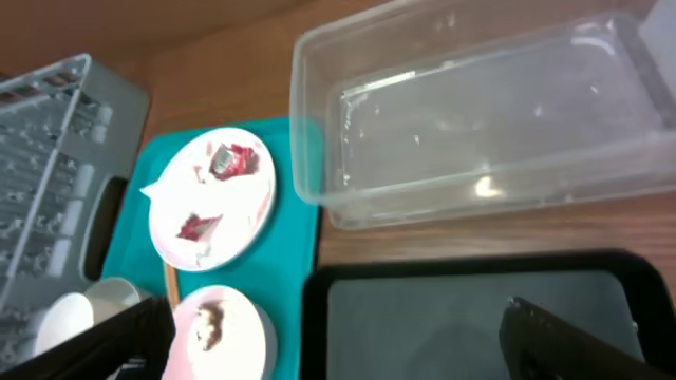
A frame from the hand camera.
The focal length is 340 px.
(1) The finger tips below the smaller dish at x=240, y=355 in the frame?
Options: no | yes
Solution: no
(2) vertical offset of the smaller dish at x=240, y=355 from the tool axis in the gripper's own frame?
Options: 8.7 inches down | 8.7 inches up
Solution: 8.7 inches down
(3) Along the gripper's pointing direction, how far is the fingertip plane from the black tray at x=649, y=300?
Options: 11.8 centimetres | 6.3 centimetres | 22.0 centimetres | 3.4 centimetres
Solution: 11.8 centimetres
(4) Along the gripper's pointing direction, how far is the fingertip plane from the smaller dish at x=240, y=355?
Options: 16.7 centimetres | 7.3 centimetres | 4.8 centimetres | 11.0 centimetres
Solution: 16.7 centimetres
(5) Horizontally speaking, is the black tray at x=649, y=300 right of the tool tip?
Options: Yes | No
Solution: Yes
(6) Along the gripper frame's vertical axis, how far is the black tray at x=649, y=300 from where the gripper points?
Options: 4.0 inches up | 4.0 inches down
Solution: 4.0 inches down
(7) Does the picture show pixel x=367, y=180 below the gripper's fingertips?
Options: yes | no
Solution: no
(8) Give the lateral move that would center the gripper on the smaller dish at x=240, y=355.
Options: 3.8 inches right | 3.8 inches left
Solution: 3.8 inches left
